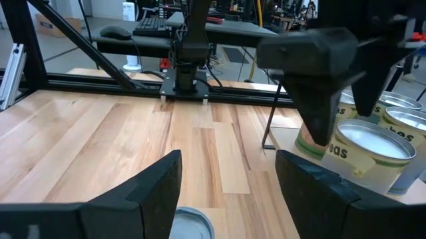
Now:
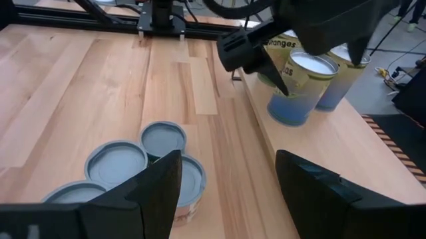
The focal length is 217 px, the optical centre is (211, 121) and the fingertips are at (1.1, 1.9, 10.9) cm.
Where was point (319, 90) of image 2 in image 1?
[391, 179]
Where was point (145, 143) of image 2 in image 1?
out of view
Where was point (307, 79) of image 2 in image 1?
[373, 164]
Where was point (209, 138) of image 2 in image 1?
[241, 229]
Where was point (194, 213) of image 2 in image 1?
out of view
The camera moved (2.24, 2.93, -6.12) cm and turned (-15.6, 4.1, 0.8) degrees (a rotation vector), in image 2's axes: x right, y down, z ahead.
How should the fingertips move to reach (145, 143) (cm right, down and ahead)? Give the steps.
In image 1: out of view, so can't triangulate
Estimated depth ~ 30.3 cm
Right of the camera = (x - centre x) * depth / focal length = (145 - 211) * 30.3 / 217 = -9.2 cm
Down from the camera = (y - centre y) * depth / focal length = (143 - 121) * 30.3 / 217 = 3.1 cm
From the fingertips = (right, down, depth) - fingertips = (-9.2, 3.1, 30.3) - (1.1, 1.9, 10.9) = (-10.3, 1.2, 19.4) cm
Would closing now pinch that exact spot? no
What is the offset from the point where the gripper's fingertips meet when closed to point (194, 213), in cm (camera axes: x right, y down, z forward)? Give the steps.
In image 1: out of view, so can't triangulate
Estimated depth ~ 26.3 cm
Right of the camera ~ -2.0 cm
Down from the camera ~ 11.3 cm
From the fingertips = (right, down, depth) - fingertips = (-2.0, 11.3, 26.3) - (1.1, 1.9, 10.9) = (-3.1, 9.4, 15.4) cm
Would closing now pinch that exact spot? no
